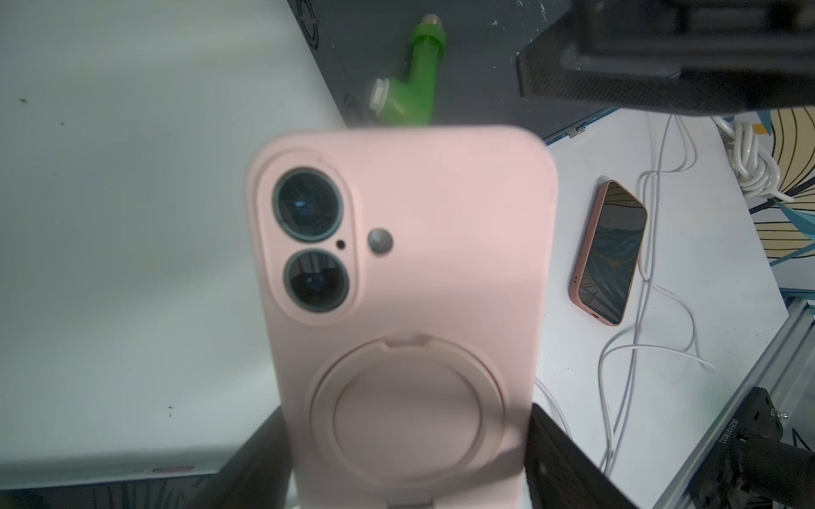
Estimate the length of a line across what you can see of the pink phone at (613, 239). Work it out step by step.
Real size ~ 15.1 cm
Endpoints: (592, 316), (627, 191)
Size in pixels = sqrt((627 - 592)**2 + (316 - 191)**2) = 130 px
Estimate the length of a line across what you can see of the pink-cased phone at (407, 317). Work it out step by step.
Real size ~ 7.2 cm
Endpoints: (265, 317), (542, 317)
Size in pixels = 542 - 265 = 277 px
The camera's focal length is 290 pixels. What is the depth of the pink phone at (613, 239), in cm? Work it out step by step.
Depth = focal length * real size / size in pixels = 290 * 15.1 / 130 = 33.7 cm
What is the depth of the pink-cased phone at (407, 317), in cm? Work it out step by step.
Depth = focal length * real size / size in pixels = 290 * 7.2 / 277 = 7.5 cm
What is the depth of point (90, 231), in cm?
17.8
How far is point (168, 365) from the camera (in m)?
0.184
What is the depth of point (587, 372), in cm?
30.2
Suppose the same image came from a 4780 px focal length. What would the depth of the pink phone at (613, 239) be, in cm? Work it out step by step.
Depth = focal length * real size / size in pixels = 4780 * 15.1 / 130 = 555.2 cm
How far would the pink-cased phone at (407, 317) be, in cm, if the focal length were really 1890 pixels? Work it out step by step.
Depth = focal length * real size / size in pixels = 1890 * 7.2 / 277 = 49.1 cm
